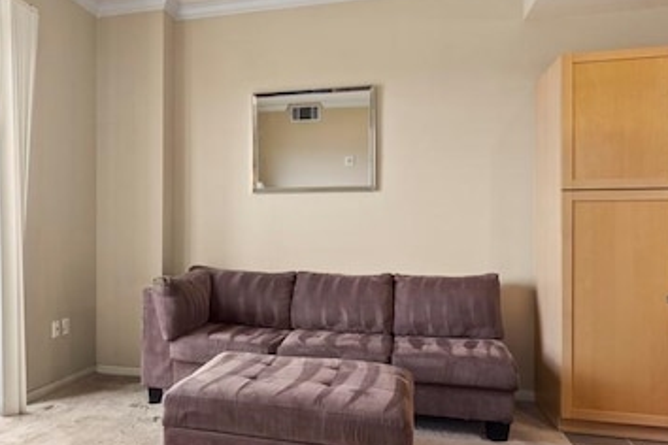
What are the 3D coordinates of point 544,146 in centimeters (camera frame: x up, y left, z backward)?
(45, -123, -363)

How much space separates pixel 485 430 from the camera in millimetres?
3034

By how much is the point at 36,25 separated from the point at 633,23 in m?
3.72

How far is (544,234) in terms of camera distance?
11.7 feet

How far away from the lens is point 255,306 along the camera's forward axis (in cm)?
366

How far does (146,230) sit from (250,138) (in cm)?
105

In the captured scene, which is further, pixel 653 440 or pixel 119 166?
pixel 119 166

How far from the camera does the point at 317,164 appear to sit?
4.01 m

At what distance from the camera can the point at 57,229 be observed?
3480 mm

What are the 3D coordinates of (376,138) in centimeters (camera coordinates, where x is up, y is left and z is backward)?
(58, -26, -397)

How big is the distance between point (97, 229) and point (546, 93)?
3.20m

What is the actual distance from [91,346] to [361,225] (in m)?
2.24

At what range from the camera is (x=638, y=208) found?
3243 millimetres

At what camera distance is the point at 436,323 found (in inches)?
138

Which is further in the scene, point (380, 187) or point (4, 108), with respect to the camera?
point (380, 187)

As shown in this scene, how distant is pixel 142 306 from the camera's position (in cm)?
349

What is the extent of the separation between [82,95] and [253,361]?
2543mm

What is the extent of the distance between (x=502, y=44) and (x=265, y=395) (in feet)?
9.73

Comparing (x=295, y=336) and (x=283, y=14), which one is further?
(x=283, y=14)

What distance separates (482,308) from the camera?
11.5ft

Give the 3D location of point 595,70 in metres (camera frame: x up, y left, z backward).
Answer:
(0.81, -1.37, -3.30)
